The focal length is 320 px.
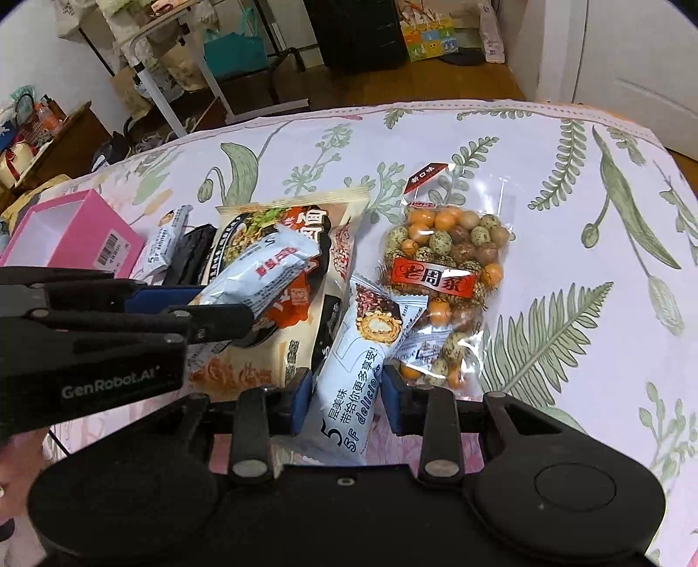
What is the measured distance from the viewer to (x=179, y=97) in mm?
1296

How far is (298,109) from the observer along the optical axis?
3.829 ft

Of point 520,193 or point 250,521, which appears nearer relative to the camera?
point 250,521

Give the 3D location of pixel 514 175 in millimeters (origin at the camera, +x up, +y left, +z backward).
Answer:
(117, -158, -259)

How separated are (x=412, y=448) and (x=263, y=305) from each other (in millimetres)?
127

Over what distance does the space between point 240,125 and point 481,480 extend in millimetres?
535

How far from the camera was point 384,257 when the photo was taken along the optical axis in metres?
0.23

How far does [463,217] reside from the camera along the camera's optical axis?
0.23m

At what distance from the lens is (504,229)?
0.21 m

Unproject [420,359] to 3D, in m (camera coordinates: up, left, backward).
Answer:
(-0.035, -0.045, -0.189)

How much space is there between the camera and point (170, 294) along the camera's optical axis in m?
0.17

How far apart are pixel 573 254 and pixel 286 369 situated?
0.23 metres

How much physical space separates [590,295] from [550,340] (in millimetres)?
53

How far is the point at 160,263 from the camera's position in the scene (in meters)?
0.29

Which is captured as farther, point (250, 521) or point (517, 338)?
point (517, 338)

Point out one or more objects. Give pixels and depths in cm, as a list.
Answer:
- floral tablecloth [589,244]: 21.1 cm
- pink open box [72,236]: 25.1 cm
- noodle packet [279,236]: 17.8 cm

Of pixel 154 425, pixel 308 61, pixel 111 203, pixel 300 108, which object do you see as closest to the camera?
pixel 154 425

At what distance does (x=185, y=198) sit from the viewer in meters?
0.37
